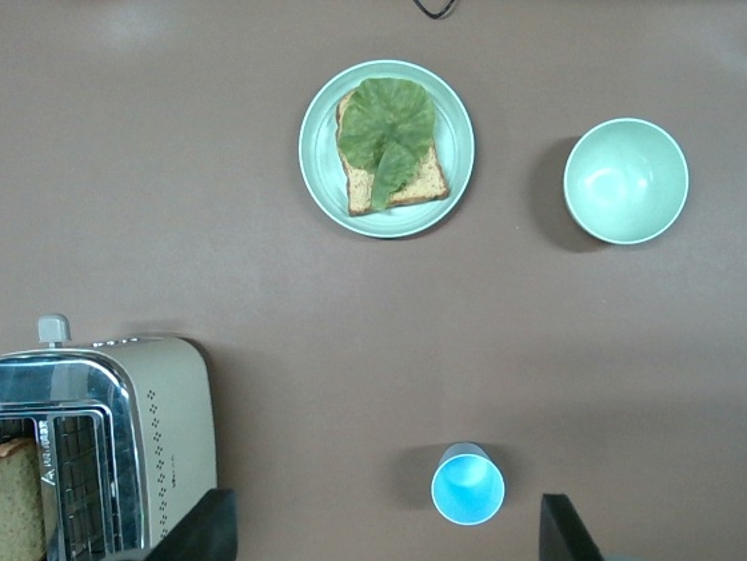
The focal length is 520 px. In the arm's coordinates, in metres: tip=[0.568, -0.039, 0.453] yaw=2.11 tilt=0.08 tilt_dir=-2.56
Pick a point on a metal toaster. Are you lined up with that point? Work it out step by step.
Metal toaster: at (116, 413)
Spot straight below the gripper: (415, 373)
Gap right in the image ~ -0.258 m
Gap up in the image ~ -0.013 m
Image right, in the arm's axes = (cos(yaw), sin(yaw)) = (cos(2.11), sin(2.11)) = (-0.513, 0.858)
Image up, in the arm's axes = (-sin(yaw), cos(yaw)) = (-0.858, -0.513)
Move = gap right * image right + gap up * image up = -0.258 * (-0.513, 0.858) + (-0.013) * (-0.858, -0.513) = (0.144, -0.215) m
New position = tip + move = (0.568, -0.039) + (0.144, -0.215) = (0.712, -0.254) m
Length of the move = sqrt(0.144**2 + (-0.215)**2) = 0.259 m
Lined up (within 0.02 m)? 0.259 >= 0.02, so no
